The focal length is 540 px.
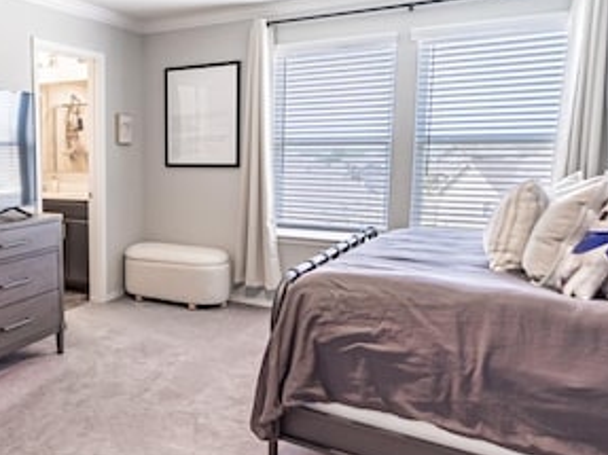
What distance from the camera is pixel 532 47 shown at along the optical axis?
13.0ft

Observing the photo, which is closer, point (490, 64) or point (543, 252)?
point (543, 252)

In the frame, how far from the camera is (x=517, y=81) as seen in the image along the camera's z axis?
4023 mm

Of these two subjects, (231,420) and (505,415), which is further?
(231,420)

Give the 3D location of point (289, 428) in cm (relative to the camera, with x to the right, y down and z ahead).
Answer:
(-9, 77, 218)

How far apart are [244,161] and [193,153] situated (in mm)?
524

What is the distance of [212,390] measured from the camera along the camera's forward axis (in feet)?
9.74

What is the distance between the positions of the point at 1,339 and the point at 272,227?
2.34 metres

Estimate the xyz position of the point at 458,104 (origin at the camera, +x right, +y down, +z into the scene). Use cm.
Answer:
(99, -86, 413)

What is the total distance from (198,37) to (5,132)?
2.15m

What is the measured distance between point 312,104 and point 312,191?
70 centimetres

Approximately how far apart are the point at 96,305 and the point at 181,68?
2.22 m

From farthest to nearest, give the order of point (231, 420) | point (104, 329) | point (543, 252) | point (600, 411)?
point (104, 329) → point (231, 420) → point (543, 252) → point (600, 411)

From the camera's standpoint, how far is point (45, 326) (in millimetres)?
3097

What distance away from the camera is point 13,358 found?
3105 millimetres

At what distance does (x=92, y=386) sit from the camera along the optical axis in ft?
9.33

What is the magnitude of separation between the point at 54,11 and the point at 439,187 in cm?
311

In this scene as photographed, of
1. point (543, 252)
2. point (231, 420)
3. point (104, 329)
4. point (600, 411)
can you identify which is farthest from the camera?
point (104, 329)

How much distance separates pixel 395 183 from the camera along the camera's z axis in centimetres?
431

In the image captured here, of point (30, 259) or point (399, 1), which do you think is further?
point (399, 1)

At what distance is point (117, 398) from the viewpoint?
2.74 meters

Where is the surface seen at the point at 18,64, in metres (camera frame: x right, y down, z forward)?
(-1.97, -1.14, 3.33)

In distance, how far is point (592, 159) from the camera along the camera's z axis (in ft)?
12.3
